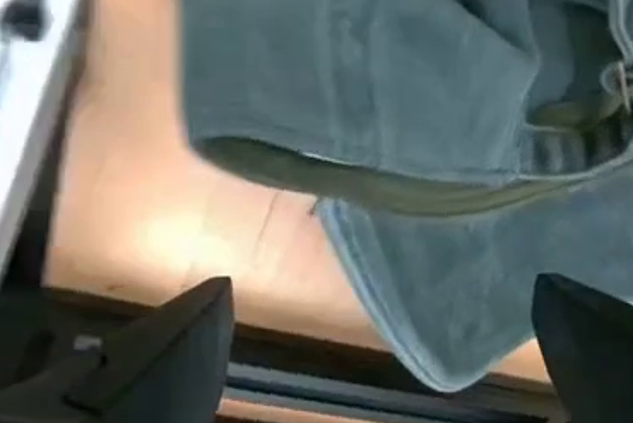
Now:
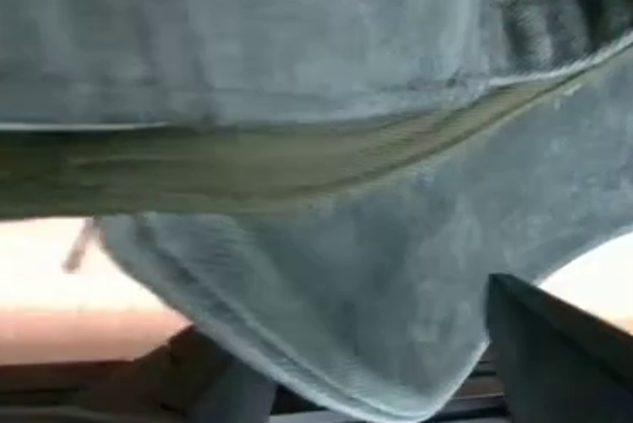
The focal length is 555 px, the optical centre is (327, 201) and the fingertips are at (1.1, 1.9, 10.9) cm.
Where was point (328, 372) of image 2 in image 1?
[398, 323]
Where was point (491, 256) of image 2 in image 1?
[512, 288]
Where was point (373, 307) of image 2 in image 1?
[426, 296]
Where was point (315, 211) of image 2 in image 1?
[407, 226]
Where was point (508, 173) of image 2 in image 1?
[527, 237]
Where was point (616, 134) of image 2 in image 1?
[606, 226]
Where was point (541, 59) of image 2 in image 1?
[554, 168]
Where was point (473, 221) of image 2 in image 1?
[498, 263]
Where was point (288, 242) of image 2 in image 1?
[390, 237]
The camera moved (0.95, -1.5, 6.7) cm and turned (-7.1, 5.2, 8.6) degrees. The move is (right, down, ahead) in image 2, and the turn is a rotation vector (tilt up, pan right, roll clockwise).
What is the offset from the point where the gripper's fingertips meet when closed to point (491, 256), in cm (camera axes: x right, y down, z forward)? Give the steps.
In image 1: (512, 288)
Lens distortion: small
Corrected for the turn = (512, 288) rotated by (7.1, -5.2, -8.6) degrees = (462, 194)
Parallax in y = 194 − 256 = -62 px
Pixels from centre = 194 − 201 = -7 px
Depth = (focal length × move down − pixels from centre × move ahead) / parallax = (555 × (-1.5) − (-7) × 6.7) / (-62) = (-832.5 − (-46.9)) / (-62) = -785.6 / (-62) = 12.7 cm
Right of the camera = (x − centre x) × depth / focal length = (491 − 327) × 12.7 / 555 = 3.8 cm
Down from the camera = (y − centre y) × depth / focal length = (256 − 201) × 12.7 / 555 = 1.3 cm
From the fingertips = (right, down, depth) − fingertips = (3.8, 1.3, 12.7) − (1.1, 1.9, 10.9) = (2.7, -0.6, 1.8) cm
Would closing now pinch that exact spot? no
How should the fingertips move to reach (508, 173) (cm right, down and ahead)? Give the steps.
In image 1: (527, 237)
Lens distortion: small
Corrected for the turn = (527, 237) rotated by (7.1, -5.2, -8.6) degrees = (470, 142)
Parallax in x = 470 − 508 = -38 px
Pixels from centre = 470 − 327 = 143 px
Depth = (focal length × move right − pixels from centre × move ahead) / parallax = (555 × 0.95 − 143 × 6.7) / (-38) = (527.25 − 958.1) / (-38) = -430.85 / (-38) = 11.3 cm
Right of the camera = (x − centre x) × depth / focal length = (508 − 327) × 11.3 / 555 = 3.7 cm
Down from the camera = (y − centre y) × depth / focal length = (173 − 201) × 11.3 / 555 = -0.6 cm
From the fingertips = (right, down, depth) − fingertips = (3.7, -0.6, 11.3) − (1.1, 1.9, 10.9) = (2.6, -2.5, 0.4) cm
Would closing now pinch that exact spot? no
